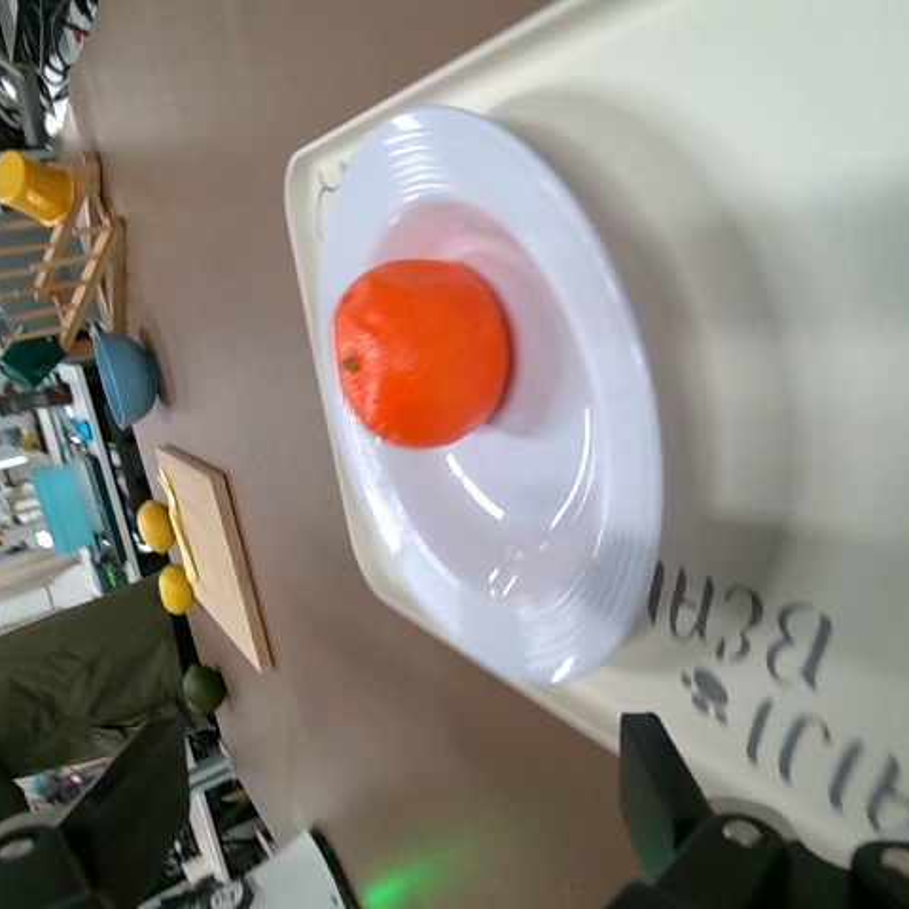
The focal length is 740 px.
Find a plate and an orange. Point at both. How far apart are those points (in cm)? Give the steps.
Plate: pixel (572, 550), depth ≈ 29.7 cm
Orange: pixel (421, 353), depth ≈ 27.1 cm
Offset across the image ≈ 9.7 cm
Depth offset = 29.7 - 27.1 = 2.6 cm
Total distance = sqrt(offset across the image^2 + depth offset^2) = sqrt(9.7^2 + 2.6^2) = 10.0 cm
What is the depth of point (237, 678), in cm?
108.1
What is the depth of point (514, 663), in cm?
32.9
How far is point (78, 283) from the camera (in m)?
0.932
